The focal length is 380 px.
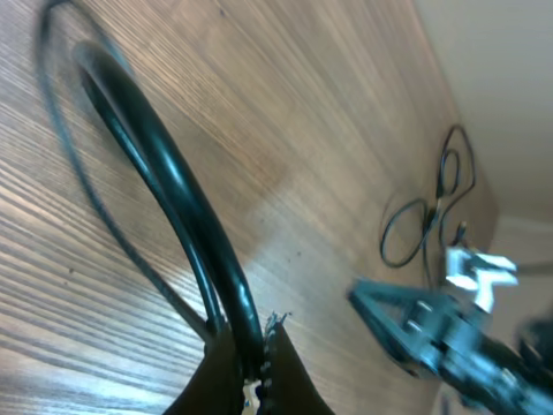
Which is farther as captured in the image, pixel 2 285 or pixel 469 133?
pixel 469 133

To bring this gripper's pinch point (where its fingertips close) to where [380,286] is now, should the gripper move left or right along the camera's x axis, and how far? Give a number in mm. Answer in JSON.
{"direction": "right", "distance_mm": 105}

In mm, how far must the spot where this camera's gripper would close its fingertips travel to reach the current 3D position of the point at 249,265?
330

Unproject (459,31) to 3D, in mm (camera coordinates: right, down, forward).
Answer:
(283, -273, 595)

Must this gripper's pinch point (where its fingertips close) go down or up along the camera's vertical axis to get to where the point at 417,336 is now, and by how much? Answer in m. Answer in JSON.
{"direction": "down", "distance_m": 0.075}

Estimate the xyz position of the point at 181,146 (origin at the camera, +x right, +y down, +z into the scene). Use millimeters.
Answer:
(-89, -56, 343)

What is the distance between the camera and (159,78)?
1.046 ft

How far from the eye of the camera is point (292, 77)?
0.427 metres

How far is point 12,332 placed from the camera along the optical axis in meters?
0.266

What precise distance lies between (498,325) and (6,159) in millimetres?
1012

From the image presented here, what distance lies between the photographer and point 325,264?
0.520 meters

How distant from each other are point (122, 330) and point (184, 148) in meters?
0.175

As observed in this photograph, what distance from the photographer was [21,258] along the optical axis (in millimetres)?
264

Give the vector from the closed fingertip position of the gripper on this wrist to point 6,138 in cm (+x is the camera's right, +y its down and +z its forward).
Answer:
(-18.2, -8.2, 15.3)

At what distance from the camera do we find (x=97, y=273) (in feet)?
1.001

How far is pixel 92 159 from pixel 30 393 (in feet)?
0.630

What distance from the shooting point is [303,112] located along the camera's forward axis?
1.472ft

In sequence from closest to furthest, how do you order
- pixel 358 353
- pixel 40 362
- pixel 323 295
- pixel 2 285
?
pixel 2 285, pixel 40 362, pixel 323 295, pixel 358 353

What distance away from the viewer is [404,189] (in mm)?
642

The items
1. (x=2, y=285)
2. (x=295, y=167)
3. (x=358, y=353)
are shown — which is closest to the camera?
(x=2, y=285)

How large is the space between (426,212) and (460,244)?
201 millimetres

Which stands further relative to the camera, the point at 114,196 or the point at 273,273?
the point at 273,273

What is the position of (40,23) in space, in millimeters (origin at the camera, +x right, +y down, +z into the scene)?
(-167, -130, 253)

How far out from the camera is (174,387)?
0.376 metres

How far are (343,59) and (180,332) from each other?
383mm

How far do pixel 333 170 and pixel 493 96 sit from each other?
381 mm

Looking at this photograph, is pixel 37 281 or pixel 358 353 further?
pixel 358 353
